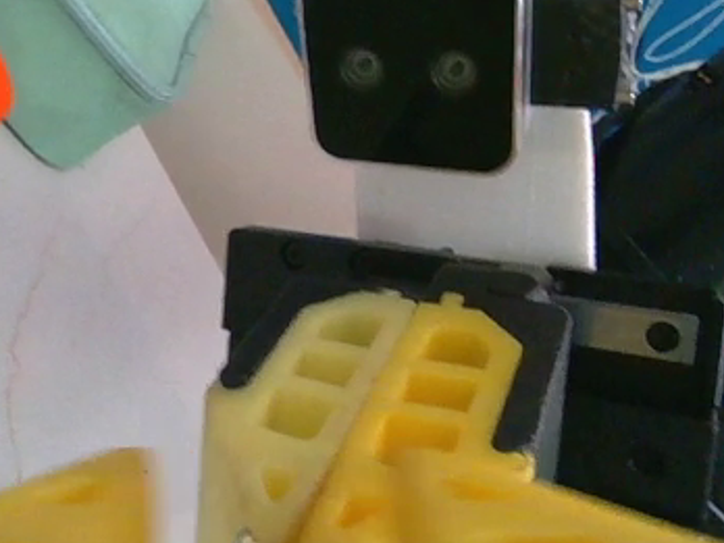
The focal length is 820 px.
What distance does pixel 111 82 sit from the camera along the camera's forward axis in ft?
1.452

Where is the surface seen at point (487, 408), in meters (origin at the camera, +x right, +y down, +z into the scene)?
(0.018, 0.020, 0.124)

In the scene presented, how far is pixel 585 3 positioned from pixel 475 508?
0.104m

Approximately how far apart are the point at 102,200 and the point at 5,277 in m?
0.136

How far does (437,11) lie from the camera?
0.485 feet

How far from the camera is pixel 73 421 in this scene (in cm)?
40.4

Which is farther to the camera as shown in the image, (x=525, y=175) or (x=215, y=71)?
(x=215, y=71)

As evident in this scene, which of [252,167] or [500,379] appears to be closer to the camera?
[500,379]

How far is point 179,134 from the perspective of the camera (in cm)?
69.0

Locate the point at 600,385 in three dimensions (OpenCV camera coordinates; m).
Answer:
(0.047, 0.022, 0.172)

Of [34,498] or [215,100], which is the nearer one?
[34,498]

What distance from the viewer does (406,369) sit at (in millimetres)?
132

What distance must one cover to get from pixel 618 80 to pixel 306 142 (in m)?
0.537

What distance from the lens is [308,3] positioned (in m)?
0.155

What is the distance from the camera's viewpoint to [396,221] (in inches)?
7.05

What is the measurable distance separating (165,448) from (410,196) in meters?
0.338

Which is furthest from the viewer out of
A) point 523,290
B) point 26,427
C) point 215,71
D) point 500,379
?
point 215,71

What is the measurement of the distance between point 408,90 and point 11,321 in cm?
30.2

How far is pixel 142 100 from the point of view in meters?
0.457

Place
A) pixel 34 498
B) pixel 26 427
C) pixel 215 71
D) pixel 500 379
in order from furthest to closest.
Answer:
pixel 215 71 > pixel 26 427 > pixel 500 379 > pixel 34 498

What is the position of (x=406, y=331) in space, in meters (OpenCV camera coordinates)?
(0.007, 0.010, 0.141)

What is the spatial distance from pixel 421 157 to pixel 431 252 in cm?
2.0

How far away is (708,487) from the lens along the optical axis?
0.164 metres
